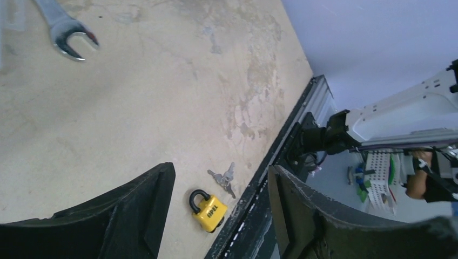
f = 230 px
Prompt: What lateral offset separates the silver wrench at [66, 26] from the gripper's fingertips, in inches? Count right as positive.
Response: -7.4

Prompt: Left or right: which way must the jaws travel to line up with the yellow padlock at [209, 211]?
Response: left

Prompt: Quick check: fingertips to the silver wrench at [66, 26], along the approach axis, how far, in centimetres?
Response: 19.2

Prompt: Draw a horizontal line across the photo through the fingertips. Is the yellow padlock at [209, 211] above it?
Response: no

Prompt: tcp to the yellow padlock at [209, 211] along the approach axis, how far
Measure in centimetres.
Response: 6.7

